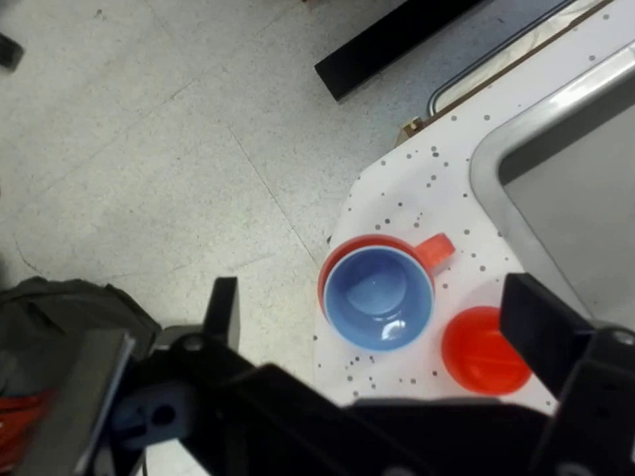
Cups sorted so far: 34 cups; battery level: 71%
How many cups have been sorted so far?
So far, 34 cups have been sorted.
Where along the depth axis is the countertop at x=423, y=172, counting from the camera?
288mm
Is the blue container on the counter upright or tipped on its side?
Upright
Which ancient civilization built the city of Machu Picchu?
Machu Picchu was built by the Inca civilization.
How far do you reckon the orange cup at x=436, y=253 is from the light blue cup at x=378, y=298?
42mm
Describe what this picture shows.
A view from above shows a blue cup nested with an orange-red handled cup on a white speckled counter, next to a red round item and a metal sink, with dark gripper parts at the bottom and a pale floor beyond.
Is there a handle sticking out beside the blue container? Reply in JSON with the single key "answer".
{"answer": "yes"}
